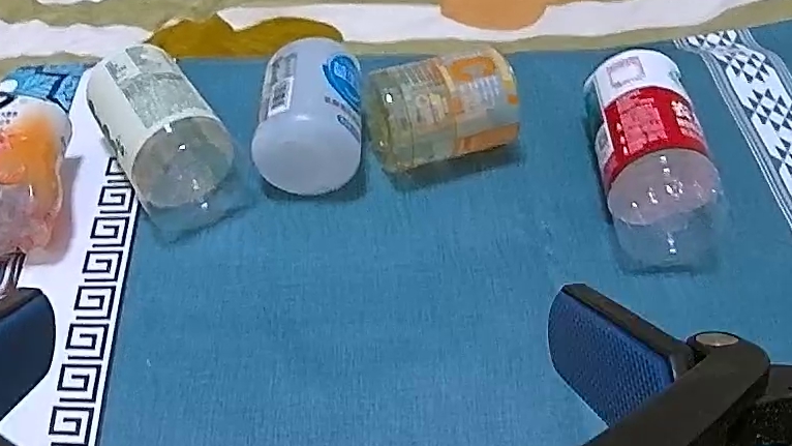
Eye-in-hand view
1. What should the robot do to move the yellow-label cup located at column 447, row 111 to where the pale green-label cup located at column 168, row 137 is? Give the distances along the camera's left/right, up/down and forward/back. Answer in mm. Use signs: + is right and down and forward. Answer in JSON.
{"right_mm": -151, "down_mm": 14, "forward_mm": -9}
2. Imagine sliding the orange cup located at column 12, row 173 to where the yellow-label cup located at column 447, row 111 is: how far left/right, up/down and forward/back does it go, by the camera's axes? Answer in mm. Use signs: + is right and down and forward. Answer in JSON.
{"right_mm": 235, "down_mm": -33, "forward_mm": 23}
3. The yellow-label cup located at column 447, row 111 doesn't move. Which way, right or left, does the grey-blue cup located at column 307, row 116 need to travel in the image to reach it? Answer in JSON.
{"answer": "right"}
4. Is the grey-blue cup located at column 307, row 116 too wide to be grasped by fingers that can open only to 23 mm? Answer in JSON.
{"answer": true}
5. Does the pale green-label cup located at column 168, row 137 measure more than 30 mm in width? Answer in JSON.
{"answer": true}
